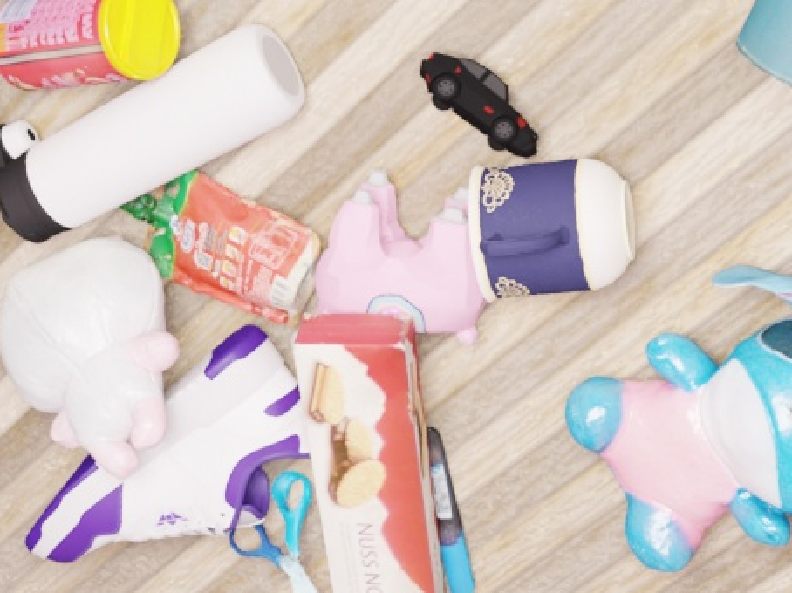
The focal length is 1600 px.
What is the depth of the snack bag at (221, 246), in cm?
109.8
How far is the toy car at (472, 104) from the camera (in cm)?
100.2
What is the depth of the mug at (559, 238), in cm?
97.1
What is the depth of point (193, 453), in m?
1.083
